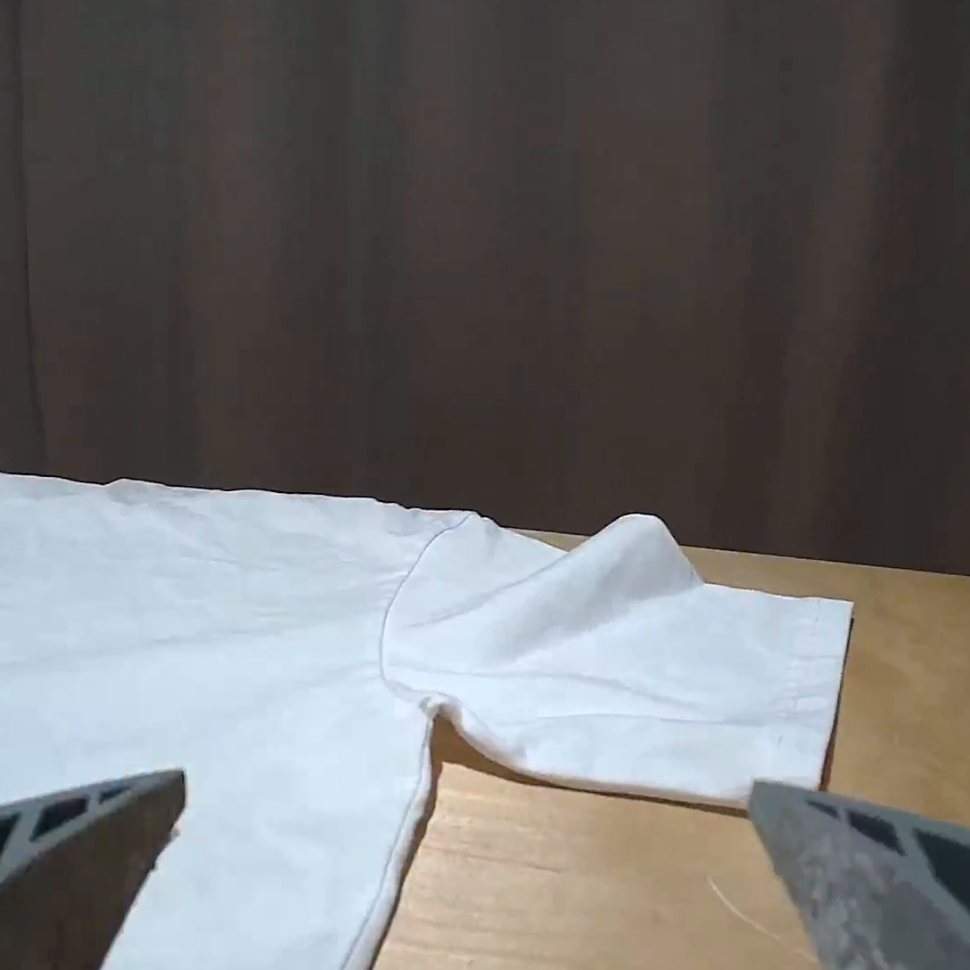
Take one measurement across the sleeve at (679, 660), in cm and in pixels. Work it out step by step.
Actual size: about 17.5 cm
Edge pixels: (387, 617), (840, 684)
Size in the image = sqrt((840 - 387)^2 + (684 - 617)^2) = 458 px
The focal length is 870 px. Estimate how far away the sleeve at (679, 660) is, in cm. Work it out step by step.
Depth = focal length * actual size / size in the image = 870 * 17.5 / 458 = 33.2 cm
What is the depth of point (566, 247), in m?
0.96
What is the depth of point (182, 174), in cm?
99.1
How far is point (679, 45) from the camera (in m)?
0.87
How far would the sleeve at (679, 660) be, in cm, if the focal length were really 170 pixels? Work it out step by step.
Depth = focal length * actual size / size in the image = 170 * 17.5 / 458 = 6.5 cm
